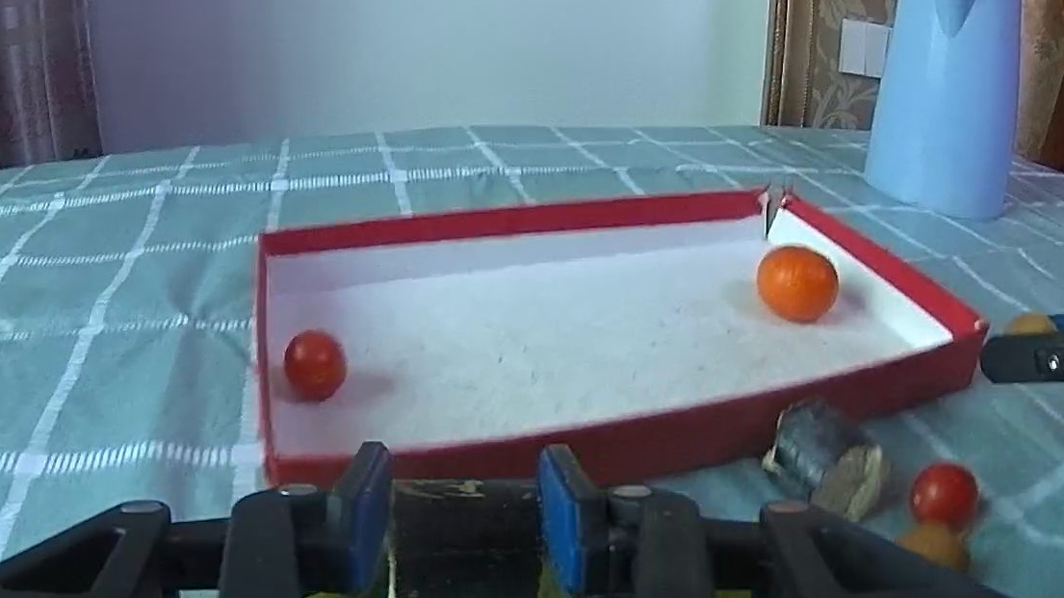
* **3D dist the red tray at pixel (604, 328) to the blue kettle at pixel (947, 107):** 43 cm
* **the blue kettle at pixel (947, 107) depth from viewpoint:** 51 cm
